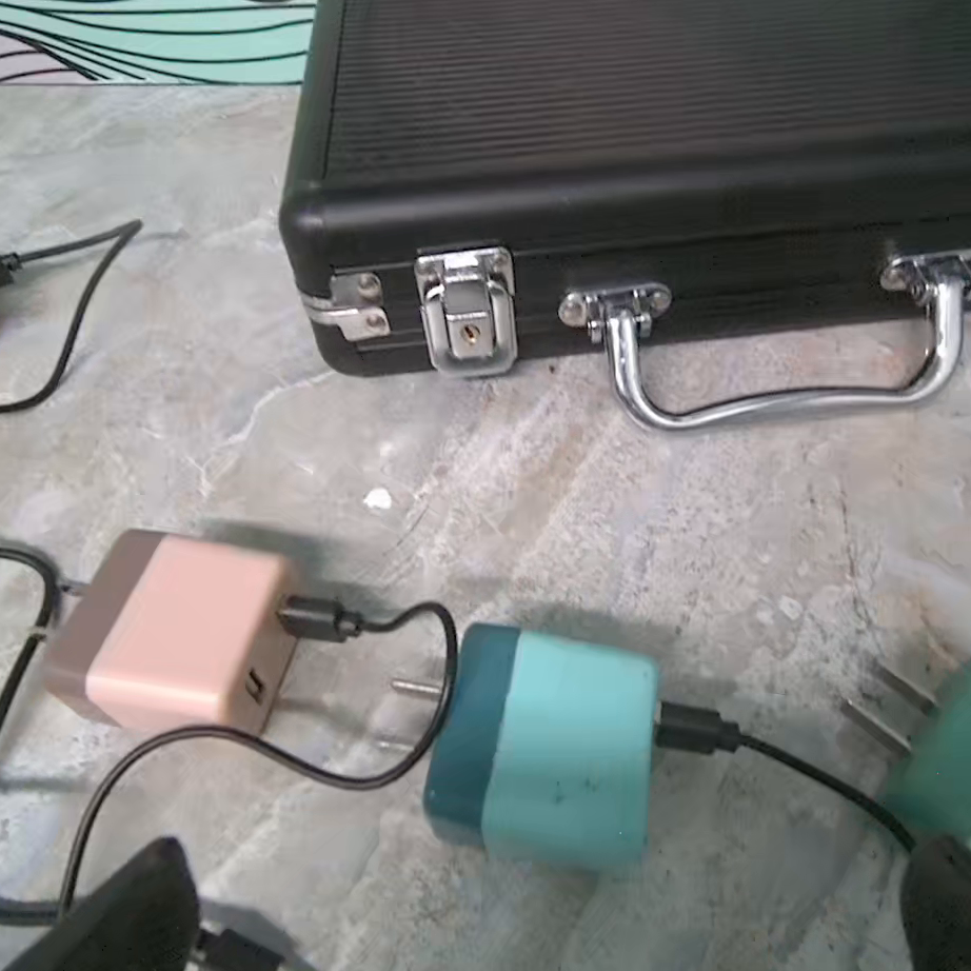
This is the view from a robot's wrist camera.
(1) I want to know how far the teal charger at <547, 742> is from the camera. A rough figure will do. Tell me briefly.
Solution: I'd say 14 cm.
(2) From the camera's point of view, is the black case at <729, 111> or the pink charger at <174, 647> farther away? Tell me briefly.
Solution: The black case is the more distant one.
(3) How wide is the teal charger at <547, 742>, for grasping purposes? A rough figure will do. Tell me briefly.
Solution: 4 cm, roughly.
(4) what is distance between the pink charger at <174, 647> and the teal charger at <547, 742>
A rough figure will do. Tell me briefly.
Solution: They're about 9 cm apart.
